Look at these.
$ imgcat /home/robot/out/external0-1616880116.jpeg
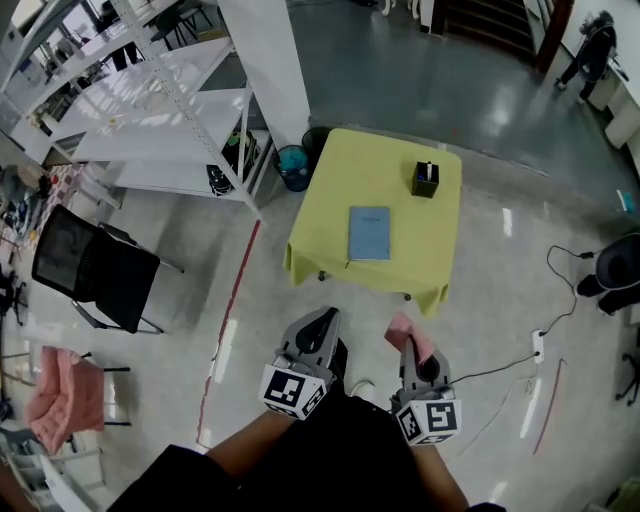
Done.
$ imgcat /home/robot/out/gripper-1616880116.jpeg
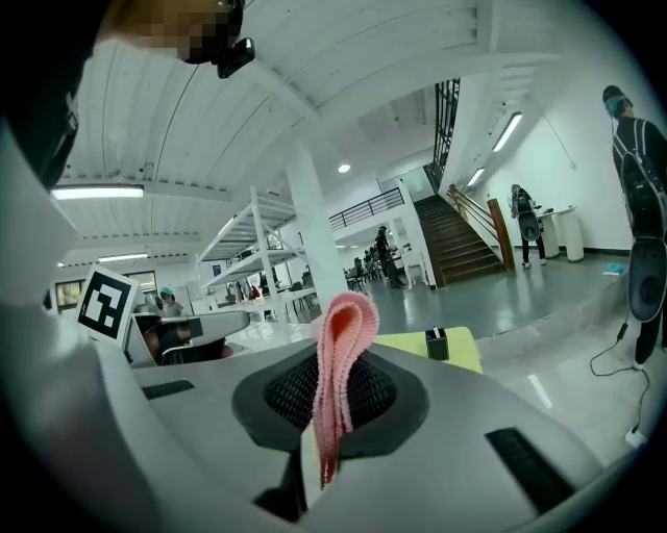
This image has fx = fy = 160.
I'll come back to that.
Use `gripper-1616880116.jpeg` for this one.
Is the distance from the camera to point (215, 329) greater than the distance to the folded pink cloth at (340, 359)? yes
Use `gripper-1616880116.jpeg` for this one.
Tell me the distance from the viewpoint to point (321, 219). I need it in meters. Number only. 1.54
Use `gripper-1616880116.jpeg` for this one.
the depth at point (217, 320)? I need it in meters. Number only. 0.15
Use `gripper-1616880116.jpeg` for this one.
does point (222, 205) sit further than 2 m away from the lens yes
